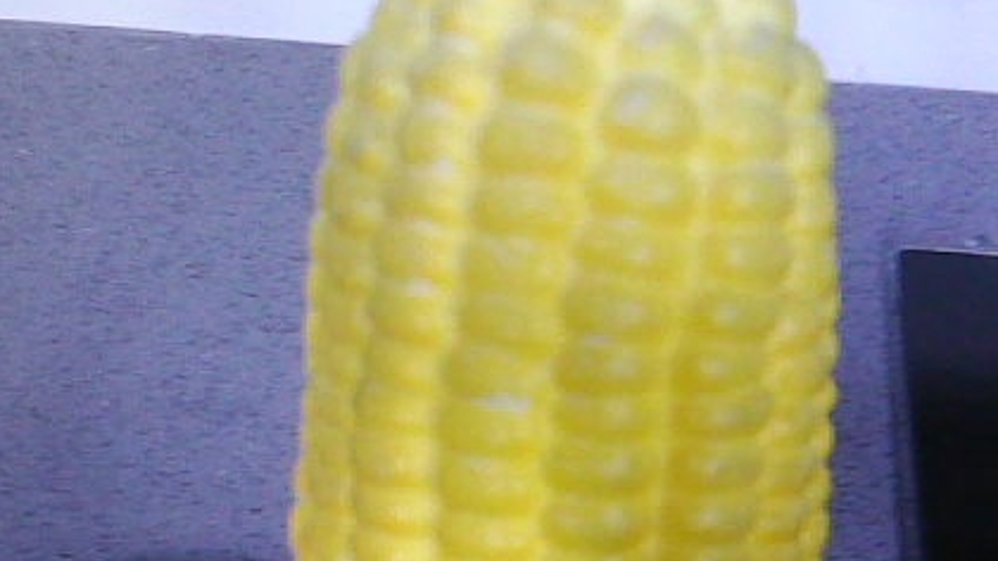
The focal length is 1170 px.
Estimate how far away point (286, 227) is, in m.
0.523
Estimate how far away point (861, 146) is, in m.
0.538
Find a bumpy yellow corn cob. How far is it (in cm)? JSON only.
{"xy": [559, 517], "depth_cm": 8.8}
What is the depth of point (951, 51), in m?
0.540
